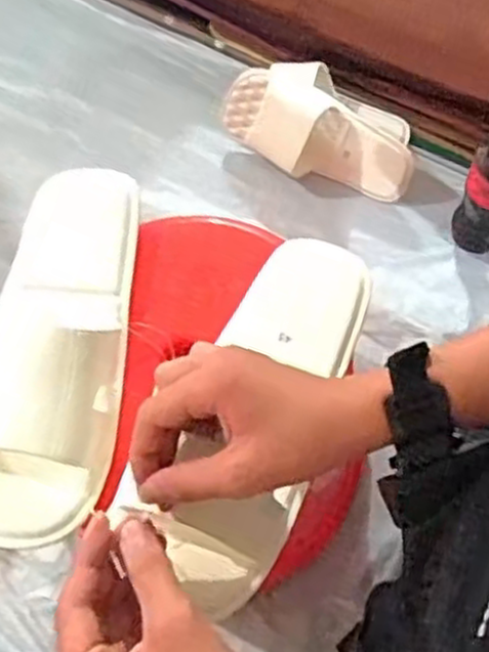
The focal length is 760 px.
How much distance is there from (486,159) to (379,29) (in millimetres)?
258

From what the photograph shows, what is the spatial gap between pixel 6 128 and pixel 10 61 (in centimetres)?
10.3

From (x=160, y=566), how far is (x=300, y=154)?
55.5 cm

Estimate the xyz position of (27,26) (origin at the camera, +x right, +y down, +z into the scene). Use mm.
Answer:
(-289, -400, 1010)

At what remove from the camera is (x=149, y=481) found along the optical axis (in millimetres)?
473

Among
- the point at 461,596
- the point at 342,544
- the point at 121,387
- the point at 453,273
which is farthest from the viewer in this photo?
the point at 453,273

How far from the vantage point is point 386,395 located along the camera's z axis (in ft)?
1.427

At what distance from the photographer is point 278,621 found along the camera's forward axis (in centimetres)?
76.0

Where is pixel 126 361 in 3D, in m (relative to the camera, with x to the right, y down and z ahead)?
(-0.079, 0.021, 0.555)

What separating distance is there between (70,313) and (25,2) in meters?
0.630

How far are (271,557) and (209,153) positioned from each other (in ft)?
1.808

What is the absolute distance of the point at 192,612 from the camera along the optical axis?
0.431 metres

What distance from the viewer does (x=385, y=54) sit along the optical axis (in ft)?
2.851

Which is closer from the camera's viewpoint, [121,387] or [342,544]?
[121,387]

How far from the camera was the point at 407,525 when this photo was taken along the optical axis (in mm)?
464

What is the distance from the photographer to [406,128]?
92.7cm

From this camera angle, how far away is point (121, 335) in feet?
1.795

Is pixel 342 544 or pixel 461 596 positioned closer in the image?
pixel 461 596

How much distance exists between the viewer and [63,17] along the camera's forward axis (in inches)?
39.74

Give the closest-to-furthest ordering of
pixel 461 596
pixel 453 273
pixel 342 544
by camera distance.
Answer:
pixel 461 596
pixel 342 544
pixel 453 273

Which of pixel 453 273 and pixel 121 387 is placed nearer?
pixel 121 387

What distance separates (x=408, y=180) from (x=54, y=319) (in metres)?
0.456

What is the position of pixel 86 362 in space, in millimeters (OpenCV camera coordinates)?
(-103, 21, 543)
